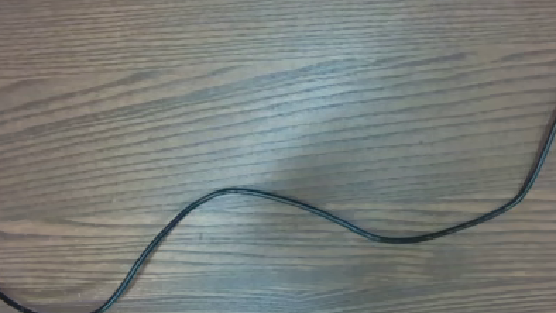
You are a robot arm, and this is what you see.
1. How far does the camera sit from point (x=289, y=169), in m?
0.382 meters
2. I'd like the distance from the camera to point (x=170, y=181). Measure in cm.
38.7 centimeters
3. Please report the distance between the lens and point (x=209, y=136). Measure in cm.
38.6 centimeters
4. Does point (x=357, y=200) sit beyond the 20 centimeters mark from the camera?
yes
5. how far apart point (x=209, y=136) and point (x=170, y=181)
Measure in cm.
5.1 centimeters
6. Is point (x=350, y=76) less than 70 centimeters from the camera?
yes
